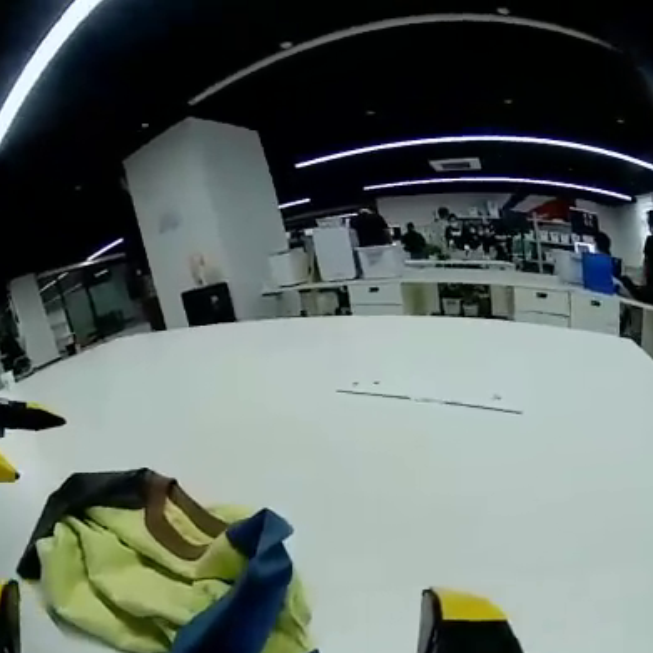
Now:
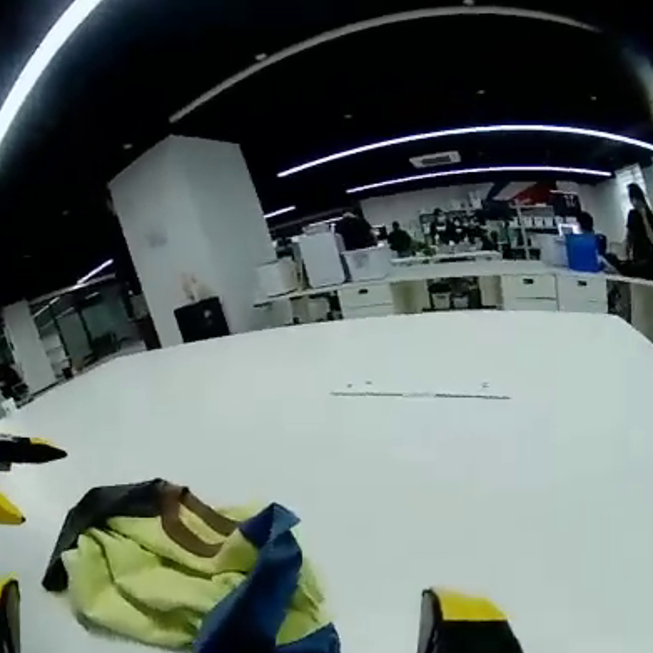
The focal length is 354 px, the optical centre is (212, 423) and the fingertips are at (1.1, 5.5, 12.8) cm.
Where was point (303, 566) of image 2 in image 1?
[291, 582]
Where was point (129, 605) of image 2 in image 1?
[102, 605]
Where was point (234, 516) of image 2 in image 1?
[222, 516]
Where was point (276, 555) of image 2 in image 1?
[264, 568]
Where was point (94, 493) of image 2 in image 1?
[75, 479]
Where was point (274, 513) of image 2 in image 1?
[266, 520]
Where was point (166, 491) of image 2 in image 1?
[152, 482]
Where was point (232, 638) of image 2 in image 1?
out of view
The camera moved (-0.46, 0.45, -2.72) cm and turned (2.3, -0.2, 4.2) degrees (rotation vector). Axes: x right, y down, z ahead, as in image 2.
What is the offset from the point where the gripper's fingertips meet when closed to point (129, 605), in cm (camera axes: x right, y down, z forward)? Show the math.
Match in image 1: (102, 605)
Lens distortion: too large to triangulate
Depth by eye: about 25.7 cm
Right of the camera: about -6.8 cm
Down from the camera: about 14.8 cm
From the fingertips = (right, down, depth) - fingertips = (-6.8, 14.8, 25.7) - (1.1, 5.5, 12.8) = (-7.9, 9.3, 12.9) cm
Between the fingers? no
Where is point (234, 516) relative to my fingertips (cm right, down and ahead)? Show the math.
Match in image 1: (222, 516)
Lens distortion: small
Corrected for the turn = (222, 516) rotated by (-2.3, 0.2, -4.2) degrees = (231, 530)
Shift in y = 530 - 516 = 14 px
Pixels from centre = 530 - 423 = 107 px
Depth = (focal length * move down - pixels from centre * move ahead) / shift = (354 * 0.45 - 107 * (-2.72)) / 14 = (159.3 - (-291.04)) / 14 = 450.34 / 14 = 32.2 cm
Right of the camera: about 2.1 cm
Down from the camera: about 8.6 cm
From the fingertips = (right, down, depth) - fingertips = (2.1, 8.6, 32.2) - (1.1, 5.5, 12.8) = (1.0, 3.1, 19.4) cm
Between the fingers? no
